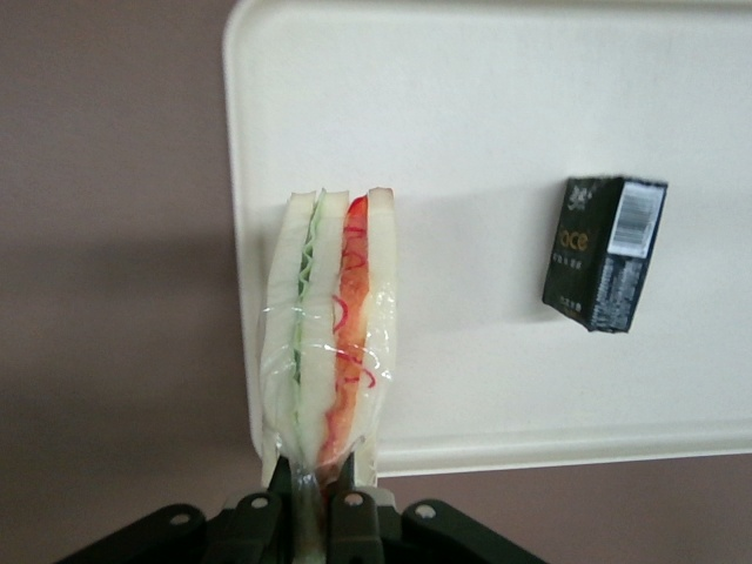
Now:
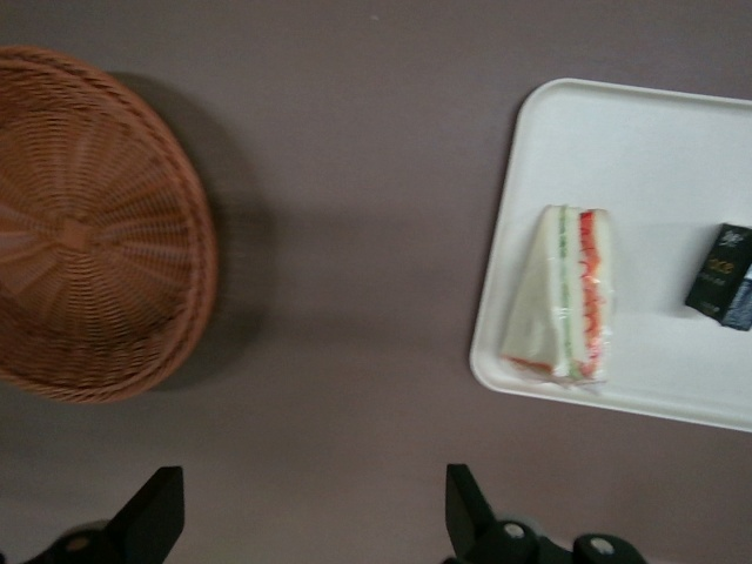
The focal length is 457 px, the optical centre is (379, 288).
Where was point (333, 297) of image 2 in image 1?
[14, 390]
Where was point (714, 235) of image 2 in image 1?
[561, 196]
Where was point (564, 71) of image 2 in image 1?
out of view
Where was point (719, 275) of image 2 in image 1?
[574, 254]
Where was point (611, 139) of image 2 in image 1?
[382, 73]
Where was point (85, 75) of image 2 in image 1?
out of view
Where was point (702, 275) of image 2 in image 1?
[554, 257]
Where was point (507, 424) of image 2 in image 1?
hidden
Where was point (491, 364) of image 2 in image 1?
hidden
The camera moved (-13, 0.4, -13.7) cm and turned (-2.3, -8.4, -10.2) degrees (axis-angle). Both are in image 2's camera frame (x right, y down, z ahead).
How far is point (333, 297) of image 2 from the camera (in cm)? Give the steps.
Same point in image 1: (14, 390)
Lens distortion: small
Corrected for the turn = (14, 390) rotated by (2.3, 8.4, 10.2) degrees = (105, 308)
Shift in x = 105 - 333 = -228 px
Pixels from centre = 105 - 379 = -274 px
Depth = (focal length × move right - pixels from centre × move ahead) / shift = (457 × (-13) - (-274) × (-13.7)) / (-228) = (-5941 - 3753.8) / (-228) = -9694.8 / (-228) = 42.5 cm
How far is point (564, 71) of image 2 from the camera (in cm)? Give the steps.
Same point in image 1: out of view, so can't triangulate
Depth ≈ 35.4 cm
